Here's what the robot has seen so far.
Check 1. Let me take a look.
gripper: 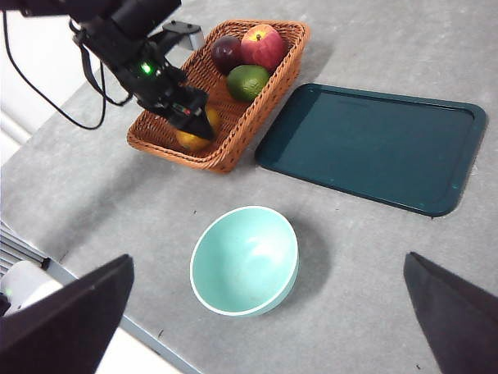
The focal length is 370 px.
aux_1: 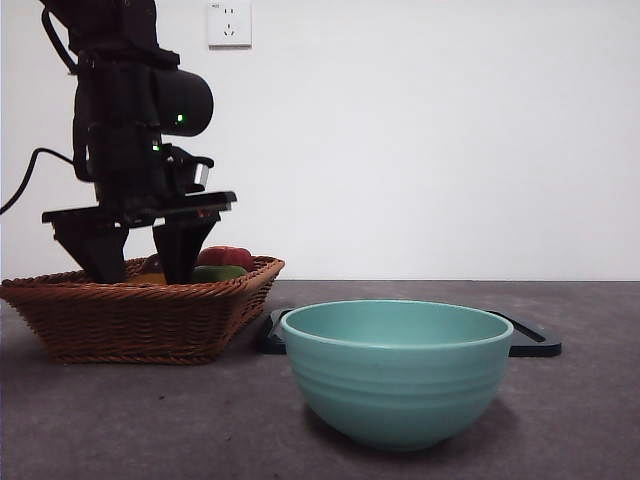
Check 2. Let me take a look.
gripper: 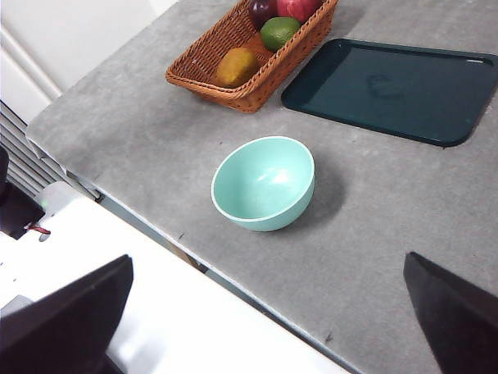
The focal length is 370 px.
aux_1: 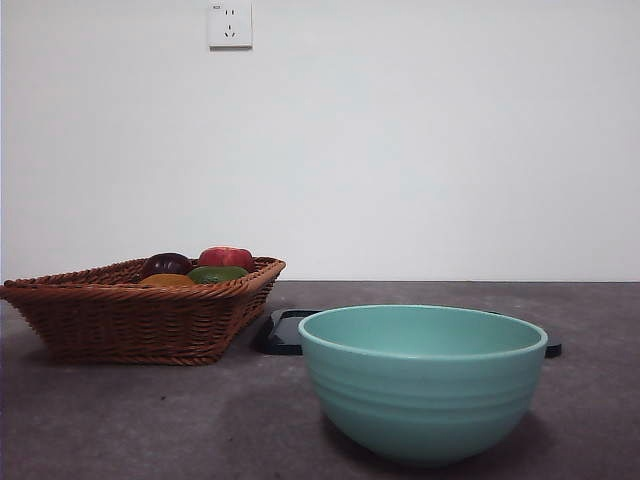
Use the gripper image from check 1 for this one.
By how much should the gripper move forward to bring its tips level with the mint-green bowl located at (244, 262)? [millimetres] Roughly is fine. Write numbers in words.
Two hundred sixty-two millimetres.

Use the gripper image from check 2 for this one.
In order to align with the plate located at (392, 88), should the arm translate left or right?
Right.

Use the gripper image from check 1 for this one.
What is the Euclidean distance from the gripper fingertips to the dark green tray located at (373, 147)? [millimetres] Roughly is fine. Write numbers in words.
Three hundred seventy-eight millimetres.

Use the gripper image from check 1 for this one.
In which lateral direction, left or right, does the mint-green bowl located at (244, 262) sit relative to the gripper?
Left.

